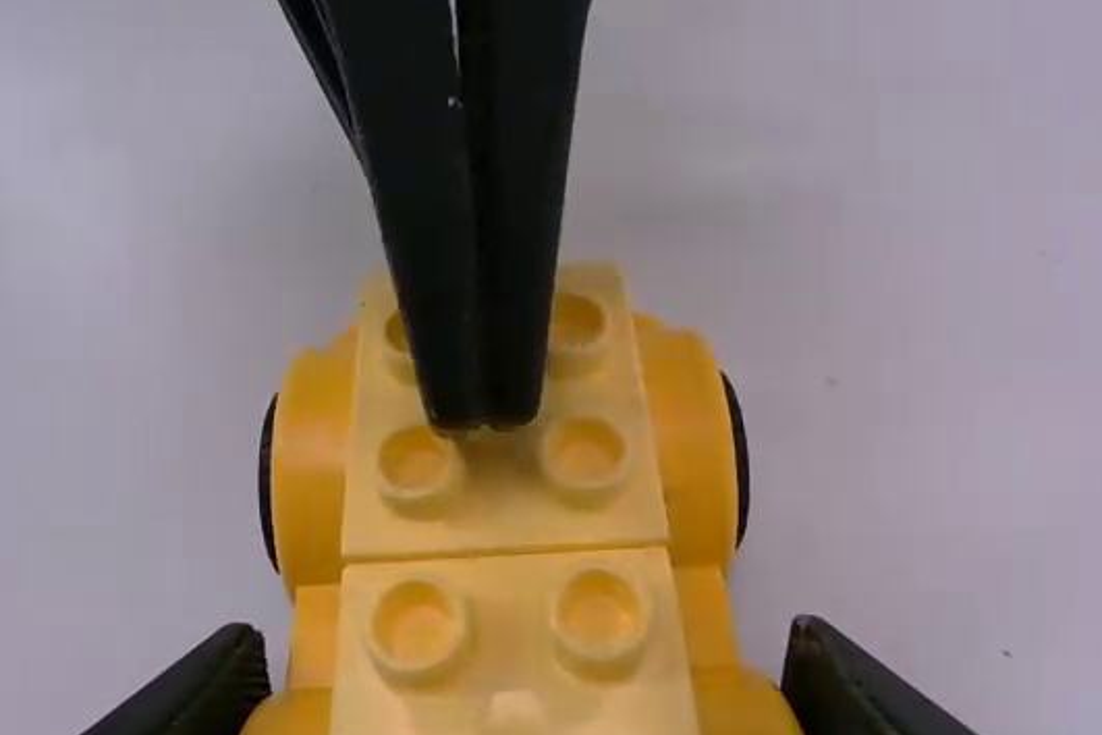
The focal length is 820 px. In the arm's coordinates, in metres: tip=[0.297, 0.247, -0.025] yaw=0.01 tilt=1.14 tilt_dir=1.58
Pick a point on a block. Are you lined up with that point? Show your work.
Block: at (511, 713)
Going straight down, the gripper lands at: (523, 667)
Error right in the picture ≈ 0.000 m
Error up in the picture ≈ -0.012 m
Picture right, in the arm's axes = (cos(yaw), sin(yaw)) = (cos(0.01), sin(0.01)) = (1.000, 0.010)
Picture up, in the arm's axes = (-sin(yaw), cos(yaw)) = (-0.010, 1.000)
Move = error right * picture right + error up * picture up = 0.000 * (1.000, 0.010) + (-0.012) * (-0.010, 1.000) = (0.000, -0.012) m
Target = tip + move = (0.297, 0.247) + (0.000, -0.012) = (0.297, 0.235) m
Distance to move = sqrt(0.000^2 + (-0.012)^2) = 0.012 m
Lined up (within 0.02 m)? 0.012 < 0.02, so yes
